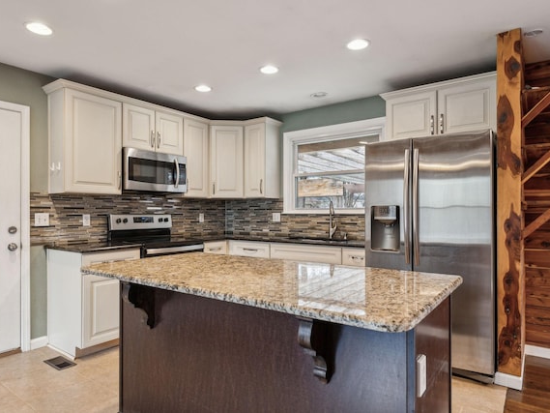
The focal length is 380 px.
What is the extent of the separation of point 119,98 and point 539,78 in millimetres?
3570

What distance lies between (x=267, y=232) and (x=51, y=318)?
95.8 inches

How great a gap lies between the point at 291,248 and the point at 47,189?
7.45 ft

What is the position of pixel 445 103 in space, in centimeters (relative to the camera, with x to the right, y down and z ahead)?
(139, -84, 319)

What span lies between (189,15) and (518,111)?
85.5 inches

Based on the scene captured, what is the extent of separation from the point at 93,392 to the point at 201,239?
1.89 metres

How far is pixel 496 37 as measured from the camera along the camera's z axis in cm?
262

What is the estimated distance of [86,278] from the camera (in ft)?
9.68

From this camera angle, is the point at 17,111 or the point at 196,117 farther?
the point at 196,117

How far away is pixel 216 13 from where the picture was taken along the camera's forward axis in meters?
2.30

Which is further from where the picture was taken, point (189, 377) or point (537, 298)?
point (537, 298)

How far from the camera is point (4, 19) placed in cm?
233

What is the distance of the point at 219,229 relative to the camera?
5012mm

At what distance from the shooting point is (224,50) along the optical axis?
284cm

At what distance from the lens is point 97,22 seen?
7.82 ft

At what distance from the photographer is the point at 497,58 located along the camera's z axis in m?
2.60

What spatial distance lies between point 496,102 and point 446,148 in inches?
20.9

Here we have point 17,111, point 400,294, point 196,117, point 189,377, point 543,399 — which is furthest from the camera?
point 196,117

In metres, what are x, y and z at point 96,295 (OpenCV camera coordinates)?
(-1.42, 0.71, 3.01)

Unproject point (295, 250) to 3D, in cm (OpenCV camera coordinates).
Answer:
(20, 43, 383)

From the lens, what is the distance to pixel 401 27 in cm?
250

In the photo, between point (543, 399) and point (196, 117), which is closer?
point (543, 399)

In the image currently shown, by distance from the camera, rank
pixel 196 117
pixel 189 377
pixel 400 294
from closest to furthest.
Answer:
pixel 400 294, pixel 189 377, pixel 196 117
